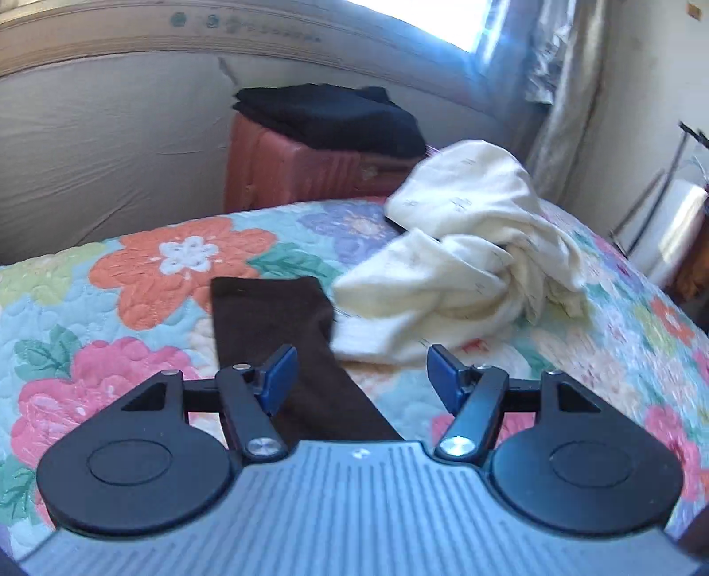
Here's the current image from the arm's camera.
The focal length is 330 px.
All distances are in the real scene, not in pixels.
Query: Any idea how far the spot at (597, 402) is from the spot at (471, 262)?
Result: ~229 millimetres
Query: distance from camera to the spot at (587, 457)?
Result: ~47 millimetres
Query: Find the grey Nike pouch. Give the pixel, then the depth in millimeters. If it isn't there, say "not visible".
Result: not visible
